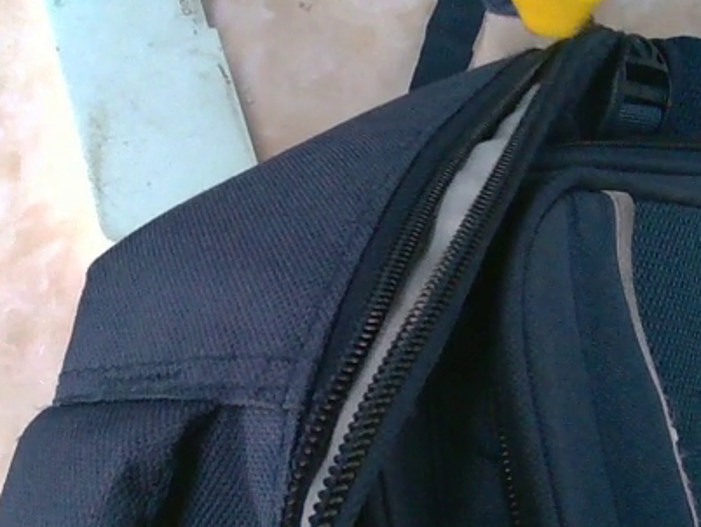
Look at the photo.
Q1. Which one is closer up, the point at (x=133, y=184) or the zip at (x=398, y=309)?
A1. the zip at (x=398, y=309)

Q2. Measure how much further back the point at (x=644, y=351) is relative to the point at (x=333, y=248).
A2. about 2.7 in

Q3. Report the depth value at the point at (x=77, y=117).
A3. about 9.4 in

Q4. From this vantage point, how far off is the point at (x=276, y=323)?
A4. about 3.9 in

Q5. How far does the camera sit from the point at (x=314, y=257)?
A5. about 4.2 in

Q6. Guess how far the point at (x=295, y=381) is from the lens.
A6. about 3.6 in

